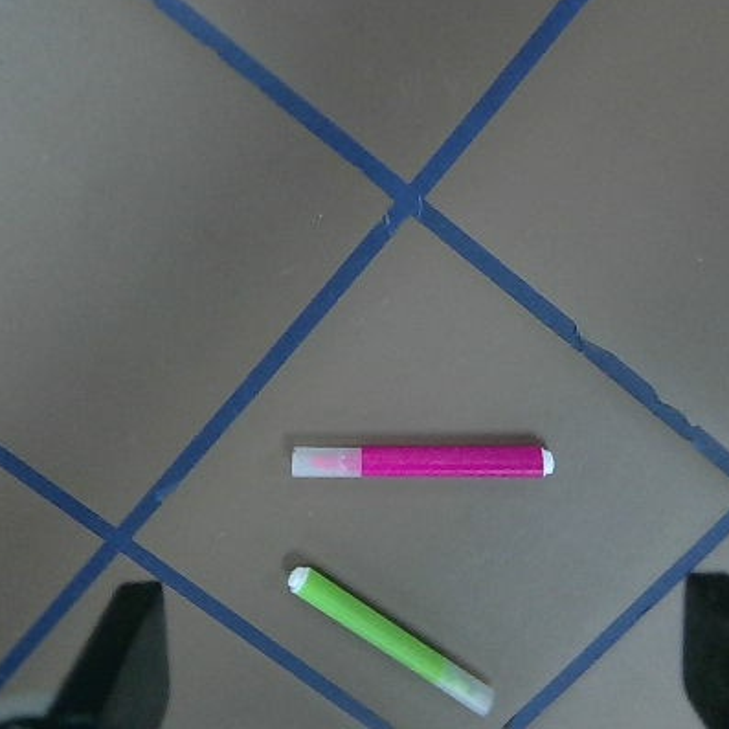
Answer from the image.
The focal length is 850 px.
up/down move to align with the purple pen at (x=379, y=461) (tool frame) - down by 54 mm
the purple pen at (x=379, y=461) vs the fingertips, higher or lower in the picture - higher
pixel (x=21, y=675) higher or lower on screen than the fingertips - lower
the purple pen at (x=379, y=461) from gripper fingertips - 270 mm
